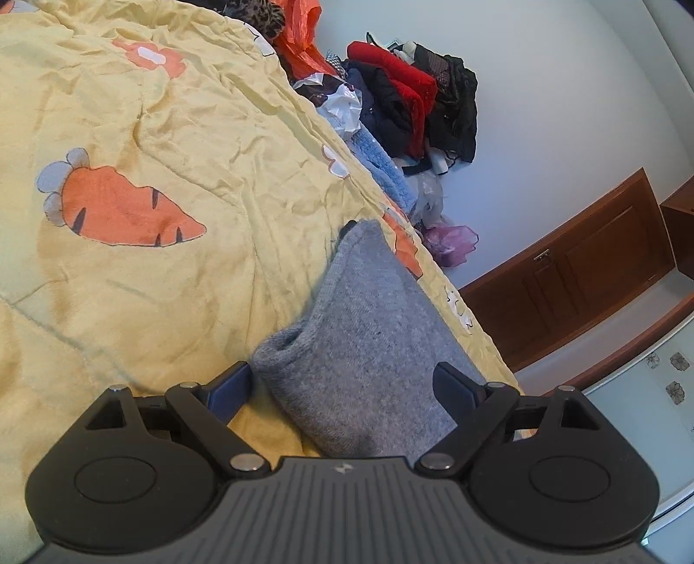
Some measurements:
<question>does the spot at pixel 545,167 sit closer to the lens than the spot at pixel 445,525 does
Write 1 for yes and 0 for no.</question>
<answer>0</answer>
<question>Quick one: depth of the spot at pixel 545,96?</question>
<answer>1.64 m.</answer>
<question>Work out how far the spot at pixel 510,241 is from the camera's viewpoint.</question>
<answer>2.13 m.</answer>
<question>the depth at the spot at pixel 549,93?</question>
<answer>1.62 m.</answer>
